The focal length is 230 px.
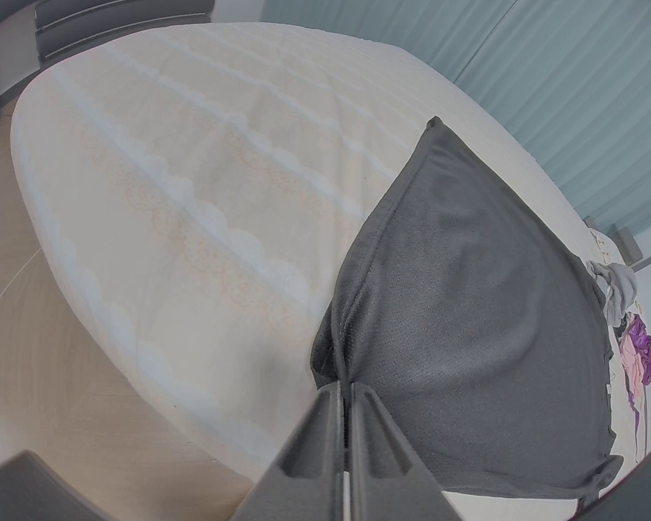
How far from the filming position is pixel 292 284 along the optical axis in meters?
0.13

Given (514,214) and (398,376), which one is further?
(514,214)

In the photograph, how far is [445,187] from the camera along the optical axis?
0.733 ft

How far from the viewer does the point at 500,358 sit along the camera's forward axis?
136 millimetres

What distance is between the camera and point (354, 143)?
212mm

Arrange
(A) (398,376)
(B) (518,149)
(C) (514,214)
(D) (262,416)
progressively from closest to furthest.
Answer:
(D) (262,416) → (A) (398,376) → (C) (514,214) → (B) (518,149)

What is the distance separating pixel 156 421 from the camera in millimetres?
83

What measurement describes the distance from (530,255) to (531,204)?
0.827ft

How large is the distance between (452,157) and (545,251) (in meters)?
0.20

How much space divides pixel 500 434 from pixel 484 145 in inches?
21.62

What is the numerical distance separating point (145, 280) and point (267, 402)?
85 mm

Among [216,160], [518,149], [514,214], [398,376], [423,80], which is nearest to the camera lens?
[398,376]

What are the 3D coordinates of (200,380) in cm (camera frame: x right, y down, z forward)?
(-5.8, 5.4, 9.2)

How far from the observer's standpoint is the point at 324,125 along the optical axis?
210 millimetres

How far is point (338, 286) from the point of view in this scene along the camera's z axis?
13.1 cm

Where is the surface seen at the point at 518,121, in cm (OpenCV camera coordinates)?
(115.4, -87.8, 99.6)

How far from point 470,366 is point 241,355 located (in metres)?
0.14

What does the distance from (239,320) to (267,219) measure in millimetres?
63

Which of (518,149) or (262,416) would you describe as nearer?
(262,416)

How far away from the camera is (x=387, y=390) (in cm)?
10.7

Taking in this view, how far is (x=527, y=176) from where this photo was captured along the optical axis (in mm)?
507

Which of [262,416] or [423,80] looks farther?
[423,80]

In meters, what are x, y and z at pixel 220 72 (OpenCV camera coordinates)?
(-0.122, -0.211, 0.206)
